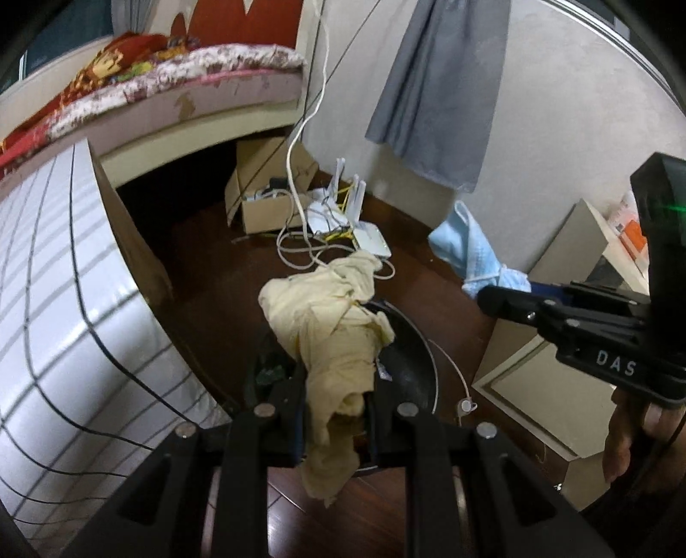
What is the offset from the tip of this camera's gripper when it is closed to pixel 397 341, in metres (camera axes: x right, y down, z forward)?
(0.093, 0.037, 0.249)

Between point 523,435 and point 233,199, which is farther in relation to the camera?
point 233,199

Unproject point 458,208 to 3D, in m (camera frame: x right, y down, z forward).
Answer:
(0.071, -0.049, 0.135)

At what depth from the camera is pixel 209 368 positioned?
1.640ft

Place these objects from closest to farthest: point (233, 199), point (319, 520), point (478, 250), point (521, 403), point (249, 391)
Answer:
point (478, 250)
point (249, 391)
point (319, 520)
point (521, 403)
point (233, 199)

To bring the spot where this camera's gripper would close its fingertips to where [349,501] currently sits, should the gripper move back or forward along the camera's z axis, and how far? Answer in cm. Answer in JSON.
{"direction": "forward", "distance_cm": 24.7}

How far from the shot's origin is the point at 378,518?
1.176 feet

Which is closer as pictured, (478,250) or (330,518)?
(478,250)

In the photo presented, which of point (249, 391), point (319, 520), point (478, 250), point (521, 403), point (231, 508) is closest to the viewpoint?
point (231, 508)

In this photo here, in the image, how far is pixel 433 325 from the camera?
0.660m

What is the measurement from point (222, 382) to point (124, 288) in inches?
18.02

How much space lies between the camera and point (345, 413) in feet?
0.265

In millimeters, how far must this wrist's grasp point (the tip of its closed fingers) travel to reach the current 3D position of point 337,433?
47

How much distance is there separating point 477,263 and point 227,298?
597 millimetres

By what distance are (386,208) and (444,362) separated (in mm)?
542

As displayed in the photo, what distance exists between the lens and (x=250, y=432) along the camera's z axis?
65 mm

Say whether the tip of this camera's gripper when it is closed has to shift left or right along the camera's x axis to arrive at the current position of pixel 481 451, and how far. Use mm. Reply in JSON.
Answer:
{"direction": "right", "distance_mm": 41}

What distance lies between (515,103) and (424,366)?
66.0 cm

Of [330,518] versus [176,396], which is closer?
[176,396]

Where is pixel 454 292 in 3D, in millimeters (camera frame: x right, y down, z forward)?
(367, -1, 751)

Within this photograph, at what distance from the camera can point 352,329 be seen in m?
0.108

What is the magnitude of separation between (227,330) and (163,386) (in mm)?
459

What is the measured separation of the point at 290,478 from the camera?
0.392 metres

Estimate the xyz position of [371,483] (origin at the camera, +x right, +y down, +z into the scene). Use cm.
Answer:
(6.9, 36.3, 40.4)

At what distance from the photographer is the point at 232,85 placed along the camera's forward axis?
1.693 ft

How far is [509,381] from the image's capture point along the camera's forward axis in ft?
1.447

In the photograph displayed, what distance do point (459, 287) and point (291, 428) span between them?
810 mm
